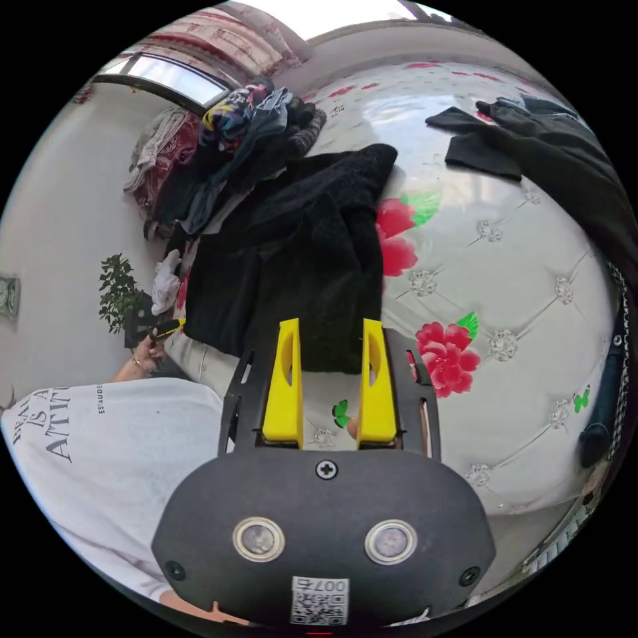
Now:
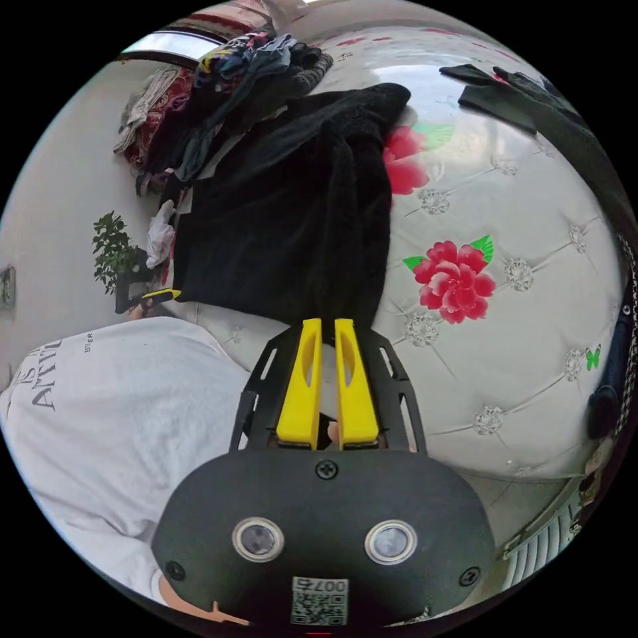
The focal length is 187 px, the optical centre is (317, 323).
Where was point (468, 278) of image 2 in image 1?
[454, 355]
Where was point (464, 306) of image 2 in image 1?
[450, 381]
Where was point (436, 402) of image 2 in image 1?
hidden
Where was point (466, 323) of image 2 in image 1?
[453, 397]
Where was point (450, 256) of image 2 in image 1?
[437, 337]
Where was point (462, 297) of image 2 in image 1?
[448, 374]
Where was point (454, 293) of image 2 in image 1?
[441, 371]
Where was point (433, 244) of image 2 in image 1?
[421, 326]
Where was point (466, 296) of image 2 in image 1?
[452, 372]
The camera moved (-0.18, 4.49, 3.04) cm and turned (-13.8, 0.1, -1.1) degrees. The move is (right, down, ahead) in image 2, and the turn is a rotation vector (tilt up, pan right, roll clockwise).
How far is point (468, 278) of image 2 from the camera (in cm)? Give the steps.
Match in image 1: (454, 355)
Lens distortion: too large to triangulate
Depth ≈ 16.0 cm
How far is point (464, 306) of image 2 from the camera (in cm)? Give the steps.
Match in image 1: (450, 381)
Lens distortion: too large to triangulate
Depth ≈ 16.5 cm
